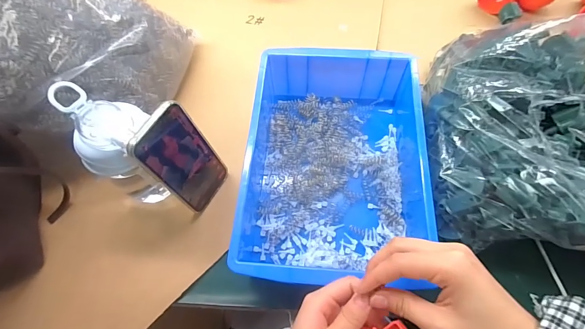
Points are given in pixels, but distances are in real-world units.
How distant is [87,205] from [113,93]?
6.10 inches

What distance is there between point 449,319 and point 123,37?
18.24 inches

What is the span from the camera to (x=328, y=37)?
587 millimetres

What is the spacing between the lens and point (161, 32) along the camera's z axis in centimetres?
46.0

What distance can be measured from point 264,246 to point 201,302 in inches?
3.95

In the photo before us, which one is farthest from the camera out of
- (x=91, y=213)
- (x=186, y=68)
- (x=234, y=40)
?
(x=234, y=40)

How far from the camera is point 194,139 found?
1.232ft

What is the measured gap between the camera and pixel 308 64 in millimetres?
448

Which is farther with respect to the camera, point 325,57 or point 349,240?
point 325,57

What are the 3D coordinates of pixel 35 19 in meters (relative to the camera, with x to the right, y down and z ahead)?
(-0.278, -0.157, 0.351)

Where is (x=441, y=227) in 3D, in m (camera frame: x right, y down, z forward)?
(0.175, 0.074, 0.381)

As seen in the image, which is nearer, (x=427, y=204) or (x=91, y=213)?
(x=427, y=204)

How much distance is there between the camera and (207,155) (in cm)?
40.4

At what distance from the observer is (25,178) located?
0.392m

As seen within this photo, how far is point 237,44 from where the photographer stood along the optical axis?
1.880 ft

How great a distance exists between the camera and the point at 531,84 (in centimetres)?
38.8

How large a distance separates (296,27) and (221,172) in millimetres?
336

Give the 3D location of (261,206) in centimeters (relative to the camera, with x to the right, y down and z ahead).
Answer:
(-4.0, 5.4, 41.9)

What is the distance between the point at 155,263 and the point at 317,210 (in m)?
0.207

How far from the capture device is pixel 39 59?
359 mm

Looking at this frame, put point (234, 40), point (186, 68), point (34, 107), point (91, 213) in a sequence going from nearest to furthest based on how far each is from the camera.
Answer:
point (34, 107)
point (91, 213)
point (186, 68)
point (234, 40)

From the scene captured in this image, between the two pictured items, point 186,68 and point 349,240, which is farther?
point 186,68

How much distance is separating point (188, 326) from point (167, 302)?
211 millimetres
